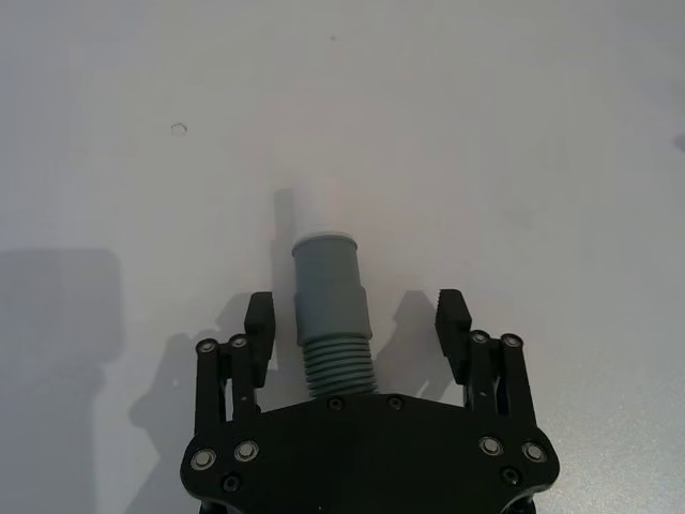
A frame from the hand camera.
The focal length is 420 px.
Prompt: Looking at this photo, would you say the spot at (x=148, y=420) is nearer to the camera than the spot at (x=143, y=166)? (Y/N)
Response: Y.

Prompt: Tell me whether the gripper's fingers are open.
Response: Yes, the gripper's fingers are open.

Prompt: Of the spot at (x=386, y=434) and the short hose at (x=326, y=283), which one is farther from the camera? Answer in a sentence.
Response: The short hose at (x=326, y=283) lies farther out.

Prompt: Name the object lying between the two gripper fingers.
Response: It is a grey hose or pipe piece with a smooth end and a ribbed section.

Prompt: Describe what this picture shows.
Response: A black two-fingered gripper is held over a pale surface, with a grey, partly ribbed tube-like piece between its open fingers and shadows on the left.

